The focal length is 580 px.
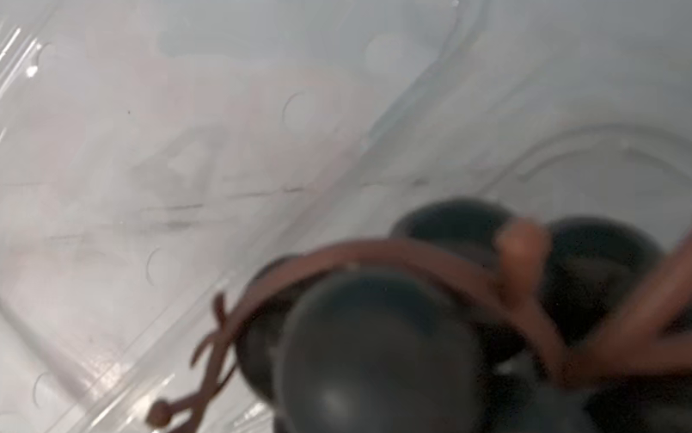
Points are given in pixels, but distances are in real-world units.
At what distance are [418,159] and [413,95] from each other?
14 millimetres

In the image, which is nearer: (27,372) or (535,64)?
(535,64)

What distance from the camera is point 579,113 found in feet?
0.43

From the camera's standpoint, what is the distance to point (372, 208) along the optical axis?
139mm

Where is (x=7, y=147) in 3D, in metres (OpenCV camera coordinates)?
(-0.105, -0.020, 0.163)

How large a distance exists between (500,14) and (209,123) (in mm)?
72

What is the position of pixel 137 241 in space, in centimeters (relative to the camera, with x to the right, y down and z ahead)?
(-5.8, 0.6, 15.3)

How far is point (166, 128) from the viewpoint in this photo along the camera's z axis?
15.1 centimetres

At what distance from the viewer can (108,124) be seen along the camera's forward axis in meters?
0.15

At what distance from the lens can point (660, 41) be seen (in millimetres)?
128

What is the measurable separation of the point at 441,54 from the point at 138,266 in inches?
3.62

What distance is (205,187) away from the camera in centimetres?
14.8

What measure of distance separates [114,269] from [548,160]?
111mm

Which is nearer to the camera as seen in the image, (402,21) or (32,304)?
(402,21)

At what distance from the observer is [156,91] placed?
151 millimetres

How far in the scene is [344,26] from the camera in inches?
5.54

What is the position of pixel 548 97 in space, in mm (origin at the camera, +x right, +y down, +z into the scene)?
(41, -23, 132)

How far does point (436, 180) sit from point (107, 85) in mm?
93

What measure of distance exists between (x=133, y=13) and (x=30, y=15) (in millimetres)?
37

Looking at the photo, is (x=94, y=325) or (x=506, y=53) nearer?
(x=506, y=53)

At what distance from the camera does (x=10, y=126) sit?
162 millimetres
